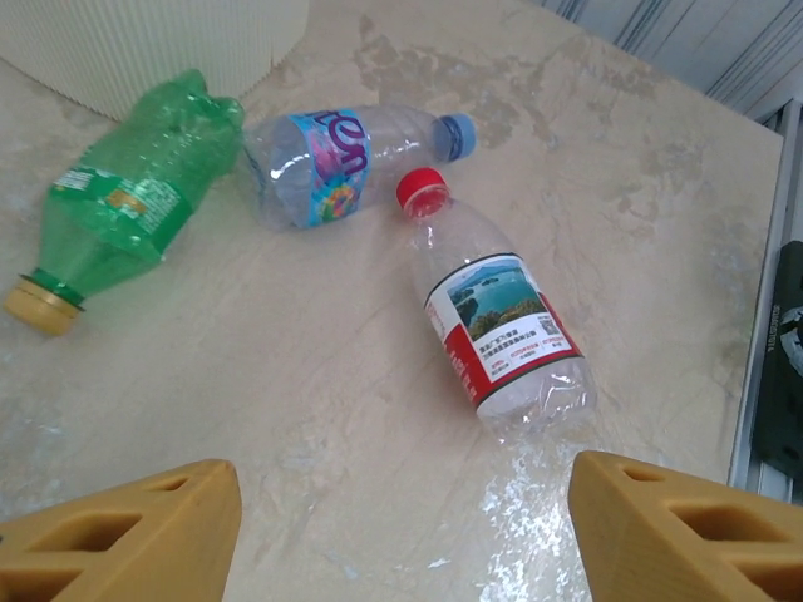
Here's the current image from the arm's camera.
The blue-capped bottle located at 339,156 is how far from the camera (mm)?
Answer:
approx. 271 mm
Can you tell how far the crumpled green bottle located at 124,212 is from the camera (mm)?
Answer:
approx. 240 mm
For this image, determine the depth of the red-capped bottle located at 501,332. Use mm.
Answer:
approx. 239 mm
